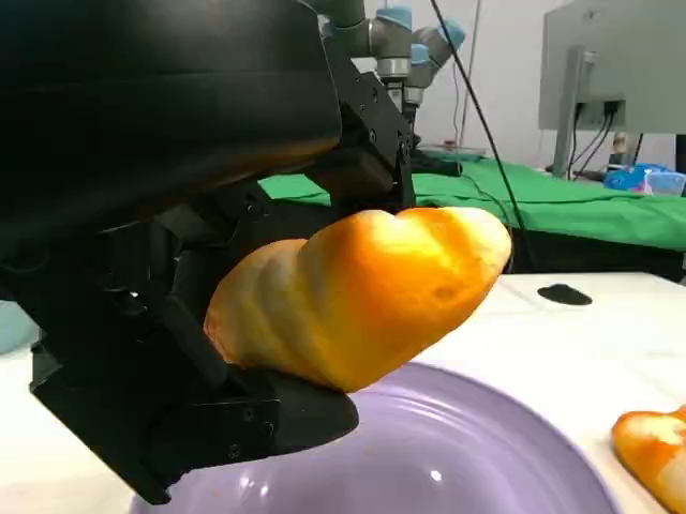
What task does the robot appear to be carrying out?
Moving a bread-like item to or from a purple dish.
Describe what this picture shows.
A black gripper holds a golden-brown, bread-like item above a purple dish on a white table, with a similar item at the right edge and a green-covered table and robotic equipment in the background.
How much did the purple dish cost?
Can't tell from the photo.
Does the spot at pixel [646, 208] or the spot at pixel [463, 462] sit farther from the camera?
spot at pixel [646, 208]
